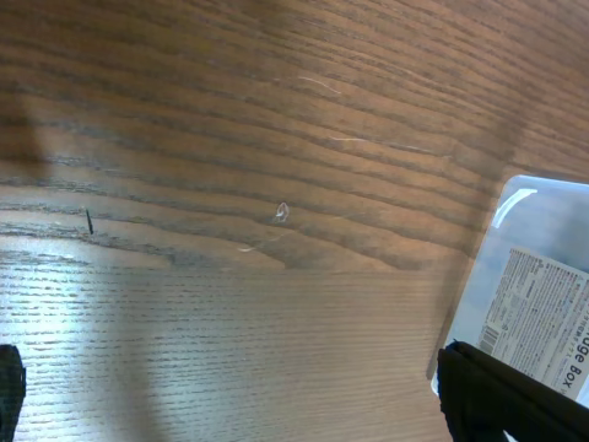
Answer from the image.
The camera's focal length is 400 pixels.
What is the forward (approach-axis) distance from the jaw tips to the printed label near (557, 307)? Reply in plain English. In the pointing direction, the distance still to close between the jaws and the printed label near (557, 307) is 0.096 metres.
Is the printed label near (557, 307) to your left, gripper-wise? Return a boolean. false
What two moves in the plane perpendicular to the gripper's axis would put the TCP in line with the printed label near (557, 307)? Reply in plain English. The in-plane displacement from the gripper axis to the printed label near (557, 307) amounts to 0.164 metres right and 0.060 metres down.
